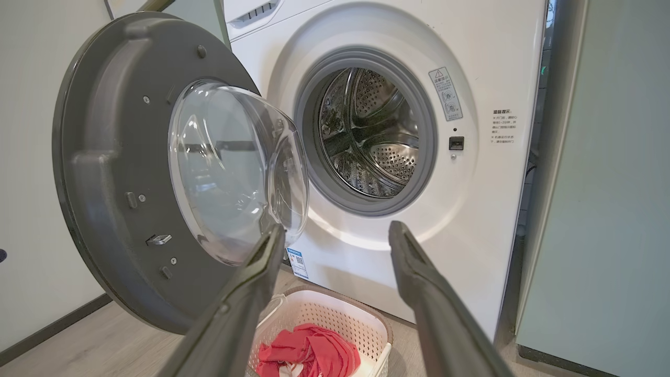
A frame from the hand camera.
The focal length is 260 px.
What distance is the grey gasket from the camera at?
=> 44.3 cm.
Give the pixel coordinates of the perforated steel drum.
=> (371, 135)
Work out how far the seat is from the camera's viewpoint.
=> Not visible.
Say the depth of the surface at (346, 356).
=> 54.4 cm.
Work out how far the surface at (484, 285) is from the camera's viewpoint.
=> 47.6 cm.
